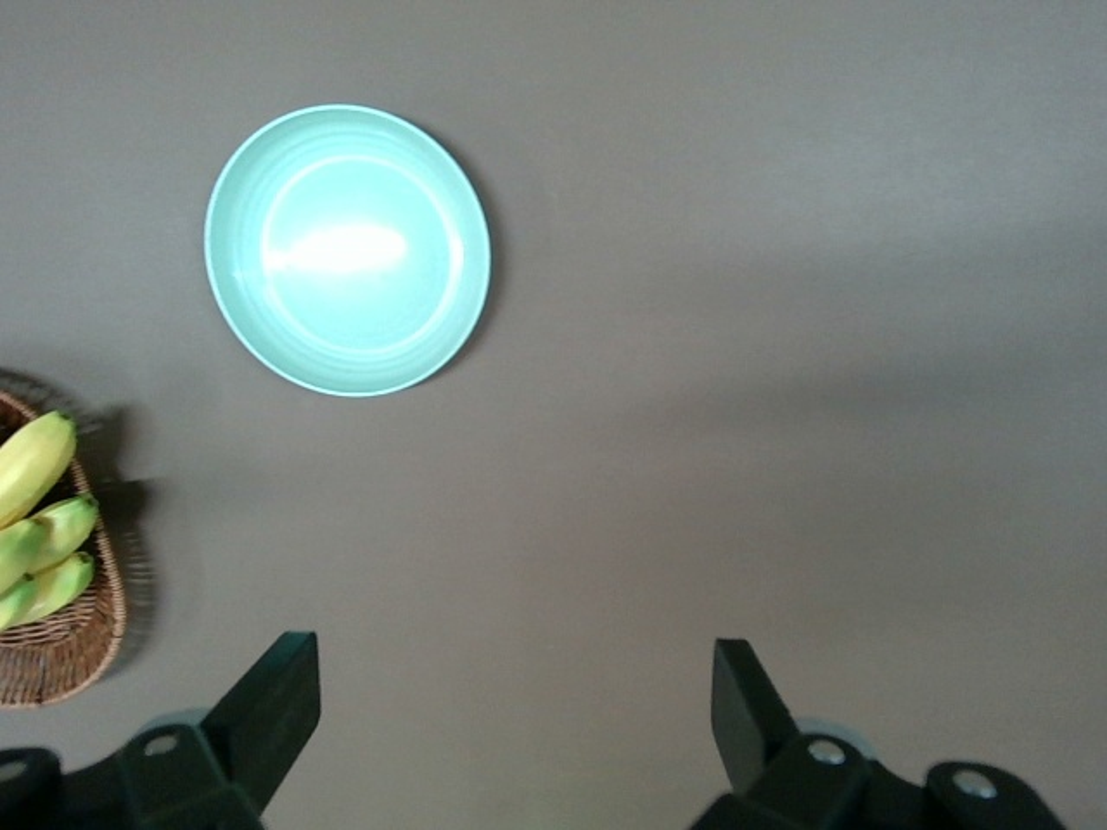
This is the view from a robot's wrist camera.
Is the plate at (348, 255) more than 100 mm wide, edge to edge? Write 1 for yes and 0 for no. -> 1
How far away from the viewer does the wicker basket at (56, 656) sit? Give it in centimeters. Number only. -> 55.8
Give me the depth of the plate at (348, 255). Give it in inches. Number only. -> 19.2
